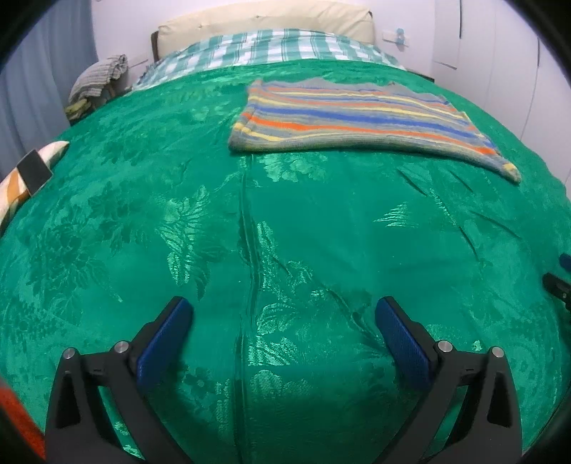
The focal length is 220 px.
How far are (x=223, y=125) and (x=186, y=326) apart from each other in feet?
0.70

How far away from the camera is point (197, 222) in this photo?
0.406 ft

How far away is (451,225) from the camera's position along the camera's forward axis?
0.11 m

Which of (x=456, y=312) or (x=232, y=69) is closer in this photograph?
(x=456, y=312)

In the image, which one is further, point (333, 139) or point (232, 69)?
point (232, 69)

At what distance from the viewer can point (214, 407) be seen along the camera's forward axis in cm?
6.4

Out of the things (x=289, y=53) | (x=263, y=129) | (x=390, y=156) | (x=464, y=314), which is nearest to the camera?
(x=464, y=314)

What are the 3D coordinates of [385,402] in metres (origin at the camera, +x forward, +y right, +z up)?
(0.062, 0.041, -0.066)

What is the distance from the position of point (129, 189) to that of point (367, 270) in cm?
18.8

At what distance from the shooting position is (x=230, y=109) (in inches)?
10.14

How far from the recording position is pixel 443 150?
16.6 centimetres

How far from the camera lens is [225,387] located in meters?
0.07

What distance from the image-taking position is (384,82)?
0.40m

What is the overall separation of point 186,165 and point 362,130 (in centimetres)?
16.5

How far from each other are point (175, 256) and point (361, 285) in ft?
0.31

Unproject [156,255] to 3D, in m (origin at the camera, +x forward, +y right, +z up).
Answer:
(0.110, -0.071, -0.010)

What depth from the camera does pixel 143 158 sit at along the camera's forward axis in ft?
0.62

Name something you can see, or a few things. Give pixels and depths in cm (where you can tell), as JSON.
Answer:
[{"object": "cream pillow", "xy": [264, 21]}, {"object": "striped knit garment", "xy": [357, 118], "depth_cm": 20.6}, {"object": "striped cushion", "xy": [12, 190]}, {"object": "green bedspread", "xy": [249, 250], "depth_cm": 10.9}]
